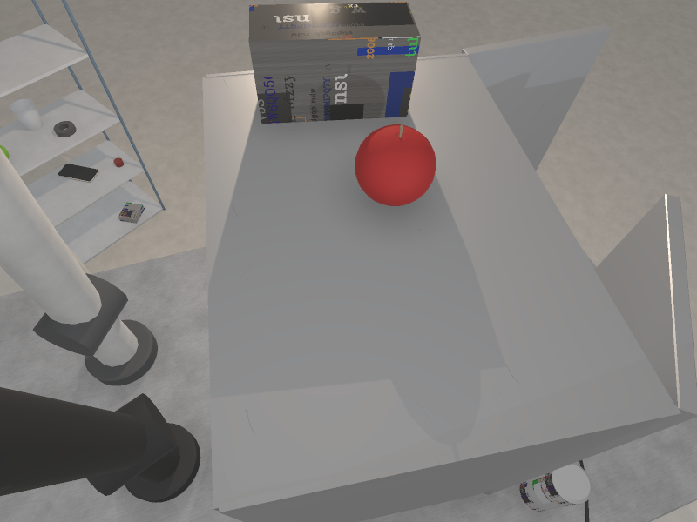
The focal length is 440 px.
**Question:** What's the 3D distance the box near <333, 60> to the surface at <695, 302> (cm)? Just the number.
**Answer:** 209.2

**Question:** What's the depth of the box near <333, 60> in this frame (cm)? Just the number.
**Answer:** 40.1

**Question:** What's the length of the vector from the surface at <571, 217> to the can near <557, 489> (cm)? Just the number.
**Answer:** 175.1

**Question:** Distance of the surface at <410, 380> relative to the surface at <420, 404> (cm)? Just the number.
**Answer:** 1.7

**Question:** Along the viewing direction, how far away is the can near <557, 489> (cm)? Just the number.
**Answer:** 59.7

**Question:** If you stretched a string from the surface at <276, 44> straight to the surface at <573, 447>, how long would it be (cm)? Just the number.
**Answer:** 41.8

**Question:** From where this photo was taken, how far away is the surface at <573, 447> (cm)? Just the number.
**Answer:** 35.5

